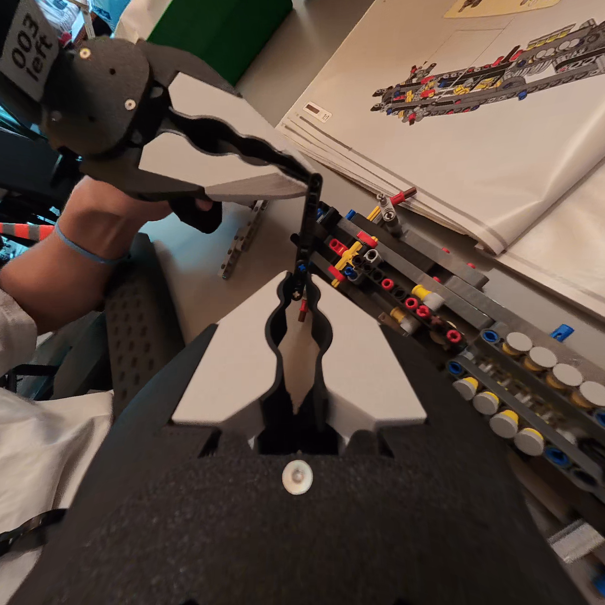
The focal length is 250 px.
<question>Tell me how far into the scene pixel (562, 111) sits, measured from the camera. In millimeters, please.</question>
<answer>Close to 130 mm.</answer>
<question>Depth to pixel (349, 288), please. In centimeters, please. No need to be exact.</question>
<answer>It's roughly 17 cm from the lens.</answer>
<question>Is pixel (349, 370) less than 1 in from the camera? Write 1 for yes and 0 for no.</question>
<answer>0</answer>
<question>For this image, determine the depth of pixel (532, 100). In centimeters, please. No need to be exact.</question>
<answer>14 cm from the camera.</answer>
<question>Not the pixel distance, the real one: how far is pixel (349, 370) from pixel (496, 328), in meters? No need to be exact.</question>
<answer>approx 0.09 m</answer>
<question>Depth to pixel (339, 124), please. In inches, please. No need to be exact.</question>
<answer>Somewhere near 9 in.</answer>
